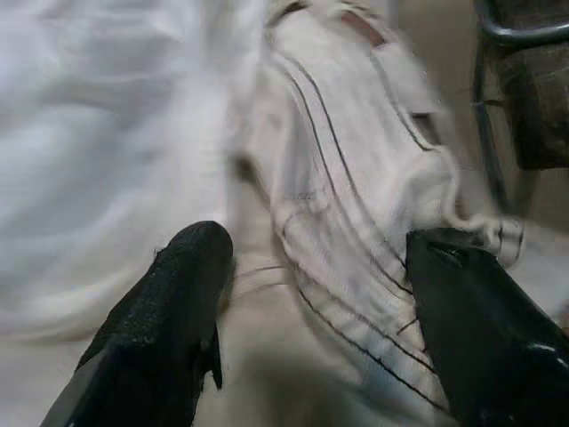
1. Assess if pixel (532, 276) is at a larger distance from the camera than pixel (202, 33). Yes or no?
No.
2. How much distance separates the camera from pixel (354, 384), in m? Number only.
0.092
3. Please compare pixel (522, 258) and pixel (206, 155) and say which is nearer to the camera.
pixel (522, 258)
